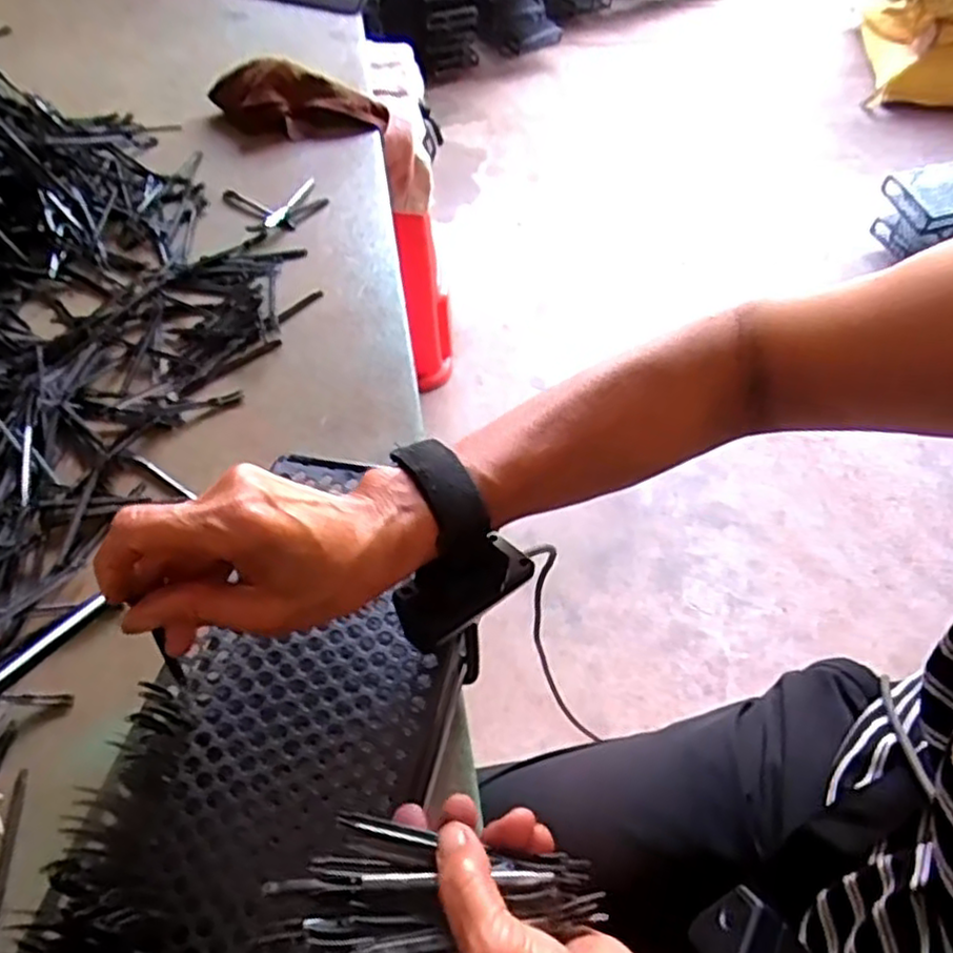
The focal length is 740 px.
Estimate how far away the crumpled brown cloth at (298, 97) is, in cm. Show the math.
Edge pixels: (207, 92), (389, 113)
Real size ≈ 19.7 cm
Size in pixels = √((389 - 207)² + (113 - 92)²) = 183 px
Depth = focal length · real size / size in pixels = 740 · 19.7 / 183 = 79.7 cm
